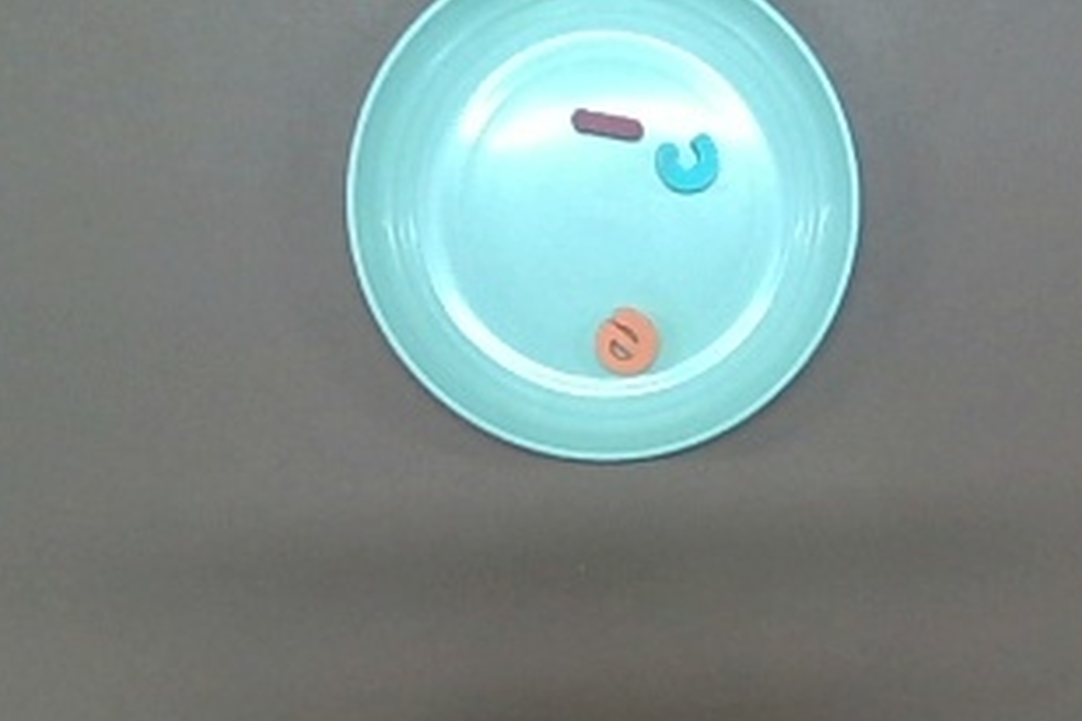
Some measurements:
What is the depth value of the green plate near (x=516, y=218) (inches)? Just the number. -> 21.3
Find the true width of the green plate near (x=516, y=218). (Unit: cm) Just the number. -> 19.7
